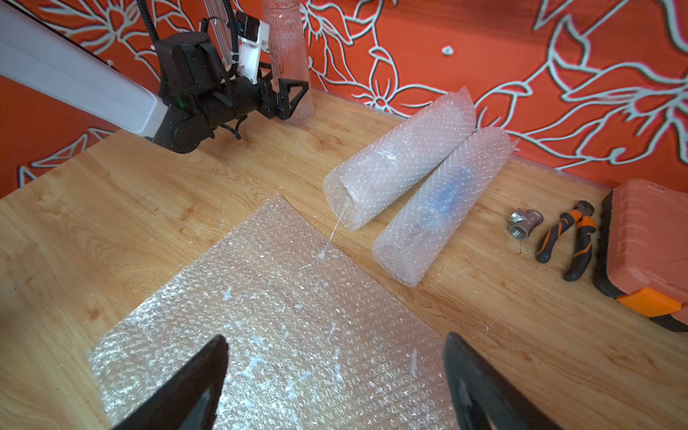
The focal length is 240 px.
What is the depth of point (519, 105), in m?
0.47
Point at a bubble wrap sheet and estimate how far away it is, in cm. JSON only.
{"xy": [335, 357], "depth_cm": 28.8}
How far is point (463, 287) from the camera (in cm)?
33.7
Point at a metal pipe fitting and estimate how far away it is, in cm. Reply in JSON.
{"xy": [524, 220], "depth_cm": 37.4}
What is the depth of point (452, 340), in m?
0.09
